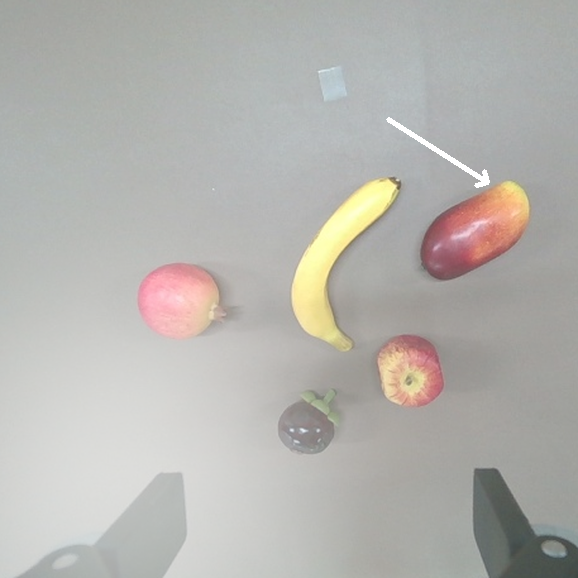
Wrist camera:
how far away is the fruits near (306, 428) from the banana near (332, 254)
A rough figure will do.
Approximately 18 centimetres

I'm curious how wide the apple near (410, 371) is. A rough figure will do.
Approximately 6 centimetres

